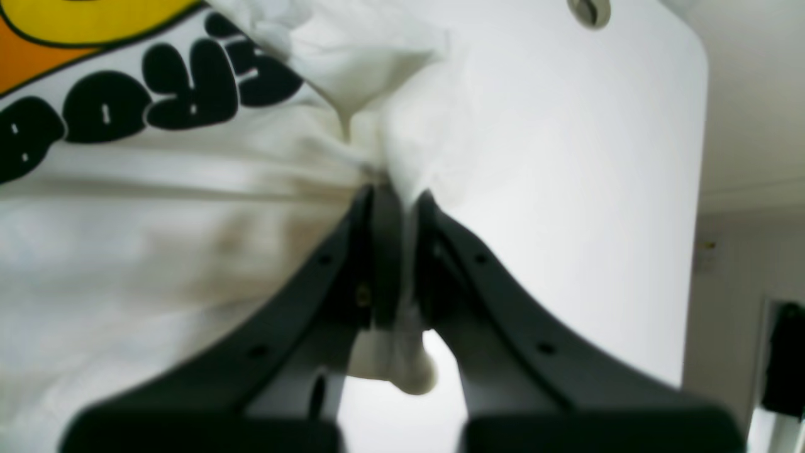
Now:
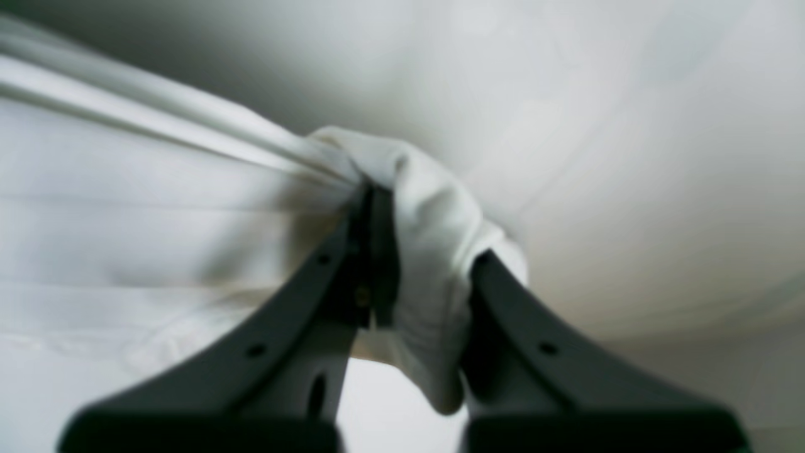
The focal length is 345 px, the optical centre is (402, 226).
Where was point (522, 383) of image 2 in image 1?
on the gripper
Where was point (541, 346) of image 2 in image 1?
on the gripper
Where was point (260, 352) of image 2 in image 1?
on the gripper
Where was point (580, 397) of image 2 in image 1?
on the gripper
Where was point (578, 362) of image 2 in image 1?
on the gripper
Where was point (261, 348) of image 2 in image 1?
on the gripper
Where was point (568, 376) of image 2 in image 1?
on the gripper
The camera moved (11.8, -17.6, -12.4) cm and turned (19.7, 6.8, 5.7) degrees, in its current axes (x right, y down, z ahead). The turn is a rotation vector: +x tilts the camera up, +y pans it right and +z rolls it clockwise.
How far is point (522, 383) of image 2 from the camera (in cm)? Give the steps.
In image 1: it moves with the camera, so can't triangulate
Estimated depth: about 5.9 cm
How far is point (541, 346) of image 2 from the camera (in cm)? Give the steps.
In image 1: it moves with the camera, so can't triangulate
Estimated depth: about 6.2 cm
